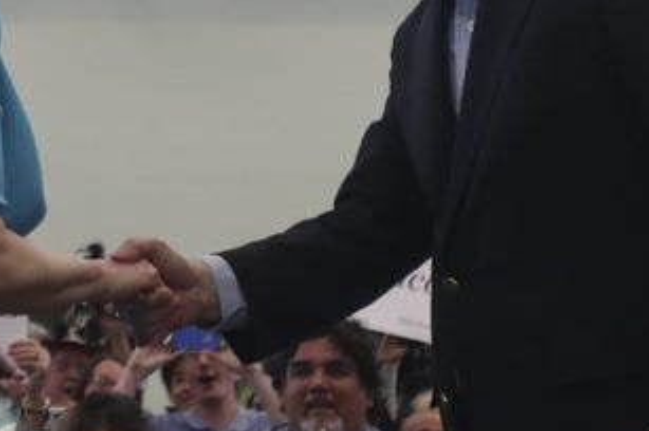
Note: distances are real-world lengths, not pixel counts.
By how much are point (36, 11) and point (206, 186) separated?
1.76 metres

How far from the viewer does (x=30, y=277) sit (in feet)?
5.92

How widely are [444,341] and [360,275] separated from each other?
0.60 m

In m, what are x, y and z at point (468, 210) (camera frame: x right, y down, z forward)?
(0.16, -0.01, 2.04)

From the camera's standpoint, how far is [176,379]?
6.38m

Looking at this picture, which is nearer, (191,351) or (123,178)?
(191,351)

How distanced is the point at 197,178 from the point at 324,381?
27.0 ft

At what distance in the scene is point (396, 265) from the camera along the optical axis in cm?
271

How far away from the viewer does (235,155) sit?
1287 cm

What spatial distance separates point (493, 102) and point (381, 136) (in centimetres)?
67

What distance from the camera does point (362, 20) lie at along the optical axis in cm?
1303

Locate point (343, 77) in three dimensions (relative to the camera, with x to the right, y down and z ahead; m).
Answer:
(0.14, -1.00, 13.00)

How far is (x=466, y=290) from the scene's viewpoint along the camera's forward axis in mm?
2055

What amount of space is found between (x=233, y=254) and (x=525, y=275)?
0.78 m

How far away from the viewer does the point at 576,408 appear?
6.40ft

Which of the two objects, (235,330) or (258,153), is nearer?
(235,330)

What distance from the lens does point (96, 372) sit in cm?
661

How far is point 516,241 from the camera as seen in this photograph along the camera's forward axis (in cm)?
200

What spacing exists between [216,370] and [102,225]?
22.2 ft

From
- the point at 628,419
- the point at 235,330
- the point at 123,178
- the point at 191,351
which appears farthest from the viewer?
the point at 123,178

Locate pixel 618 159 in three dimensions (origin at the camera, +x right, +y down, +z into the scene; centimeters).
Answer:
(32, -6, 196)

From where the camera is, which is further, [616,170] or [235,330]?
[235,330]

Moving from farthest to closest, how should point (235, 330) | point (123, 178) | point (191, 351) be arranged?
point (123, 178) → point (191, 351) → point (235, 330)
